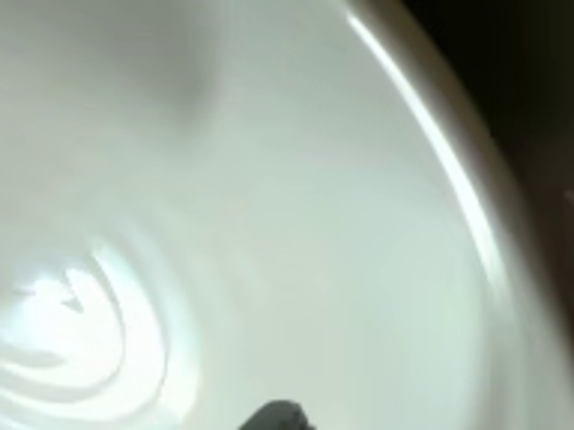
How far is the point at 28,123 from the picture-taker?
0.148 metres

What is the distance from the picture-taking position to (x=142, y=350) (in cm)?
16.2

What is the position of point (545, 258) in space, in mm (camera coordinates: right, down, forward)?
(35, 6, 130)

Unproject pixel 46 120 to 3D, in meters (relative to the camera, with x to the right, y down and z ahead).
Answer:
(-0.033, -0.014, 0.147)

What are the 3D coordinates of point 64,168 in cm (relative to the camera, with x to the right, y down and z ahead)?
(-3.1, -0.7, 15.0)

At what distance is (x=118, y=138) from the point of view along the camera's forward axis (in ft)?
0.468

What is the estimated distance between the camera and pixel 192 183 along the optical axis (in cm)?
14.0

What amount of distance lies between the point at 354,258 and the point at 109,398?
0.184 ft

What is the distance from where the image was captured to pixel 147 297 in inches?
6.14

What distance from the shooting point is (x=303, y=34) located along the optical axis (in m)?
0.116

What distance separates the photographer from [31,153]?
151 mm

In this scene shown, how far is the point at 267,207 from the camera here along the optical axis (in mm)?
136

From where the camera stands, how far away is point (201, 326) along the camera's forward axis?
15.4 centimetres
